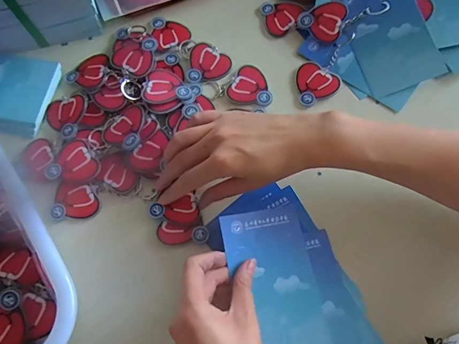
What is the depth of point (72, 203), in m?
0.365
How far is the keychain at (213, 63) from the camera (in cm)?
41.9
